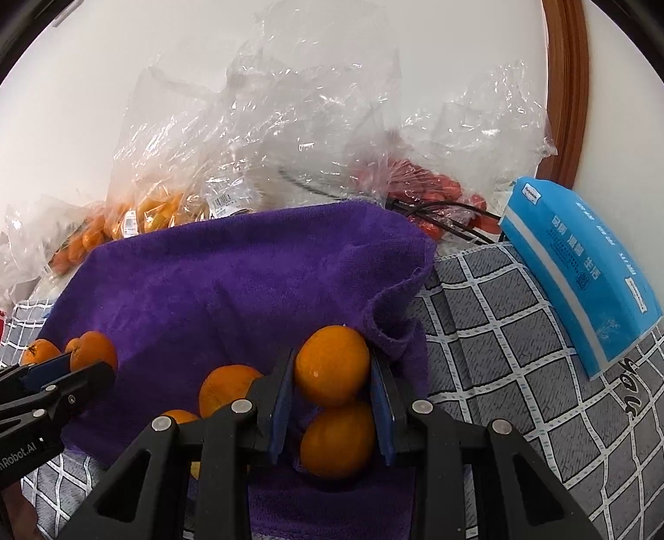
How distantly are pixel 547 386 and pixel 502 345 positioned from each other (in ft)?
0.14

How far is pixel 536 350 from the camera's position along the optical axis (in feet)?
0.41

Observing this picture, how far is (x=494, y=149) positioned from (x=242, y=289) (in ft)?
1.01

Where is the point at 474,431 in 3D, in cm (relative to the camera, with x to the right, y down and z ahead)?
(4.5, 4.9, 6.4)

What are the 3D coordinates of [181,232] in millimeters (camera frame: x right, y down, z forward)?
(-143, -38, 228)

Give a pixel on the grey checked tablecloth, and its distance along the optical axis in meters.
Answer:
[501, 340], 0.144 meters

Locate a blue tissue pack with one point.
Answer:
[588,275]

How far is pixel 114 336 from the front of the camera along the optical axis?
17.4 centimetres

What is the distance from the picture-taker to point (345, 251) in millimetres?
185

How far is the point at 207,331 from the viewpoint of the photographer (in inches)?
6.74

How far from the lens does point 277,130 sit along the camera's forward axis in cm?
20.6

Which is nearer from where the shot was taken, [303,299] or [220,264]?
[303,299]

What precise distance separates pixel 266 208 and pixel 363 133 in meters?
0.11

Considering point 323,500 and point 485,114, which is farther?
point 485,114

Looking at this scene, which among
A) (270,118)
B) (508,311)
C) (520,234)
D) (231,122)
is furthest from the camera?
(231,122)

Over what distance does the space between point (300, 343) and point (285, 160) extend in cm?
15.5

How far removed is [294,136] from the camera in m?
0.20

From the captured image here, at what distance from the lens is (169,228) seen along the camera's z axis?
0.23 m

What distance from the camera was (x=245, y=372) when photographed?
4.54 inches

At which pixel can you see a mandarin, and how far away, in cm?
(333,363), 10.0 cm
